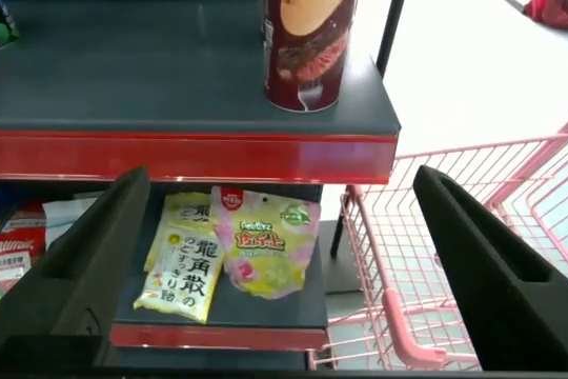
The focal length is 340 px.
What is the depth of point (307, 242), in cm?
51.7
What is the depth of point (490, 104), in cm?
215.3
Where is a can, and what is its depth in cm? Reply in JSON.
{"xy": [307, 24], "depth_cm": 22.9}
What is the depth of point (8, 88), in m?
0.315
